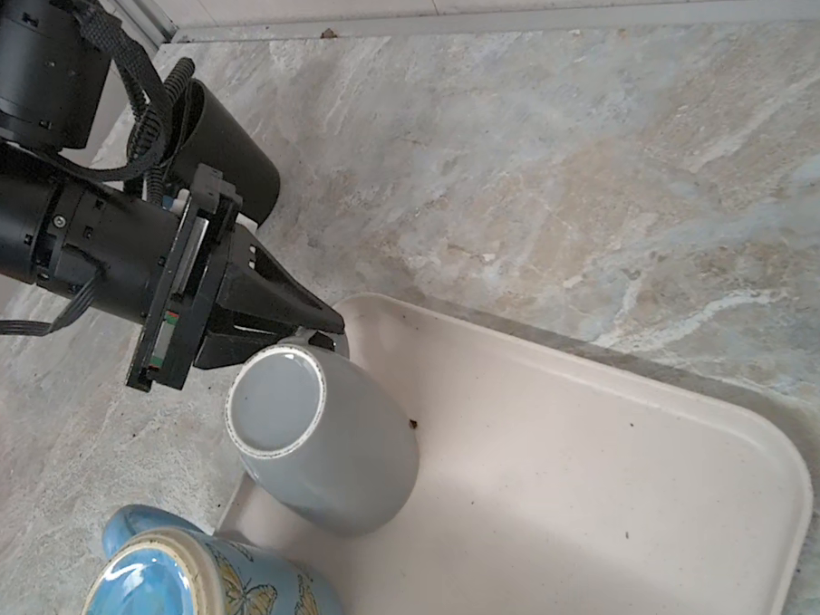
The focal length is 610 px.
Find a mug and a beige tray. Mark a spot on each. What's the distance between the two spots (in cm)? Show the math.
Mug: at (323, 433), depth ≈ 27.9 cm
Beige tray: at (594, 535), depth ≈ 28.6 cm
Offset in the image plane ≈ 13.6 cm
Depth offset = 28.6 - 27.9 = 0.7 cm
Straight-line distance = sqrt(offset in the image plane^2 + depth offset^2) = sqrt(13.6^2 + 0.7^2) = 13.6 cm
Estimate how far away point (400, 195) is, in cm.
43.8
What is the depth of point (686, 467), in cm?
27.7
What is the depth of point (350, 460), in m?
0.296
